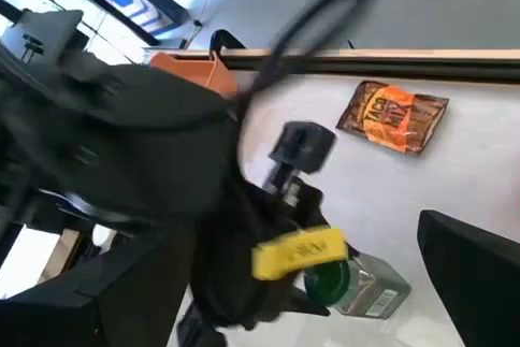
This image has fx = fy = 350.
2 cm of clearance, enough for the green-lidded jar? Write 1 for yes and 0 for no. 0
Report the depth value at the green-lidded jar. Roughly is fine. 27 cm
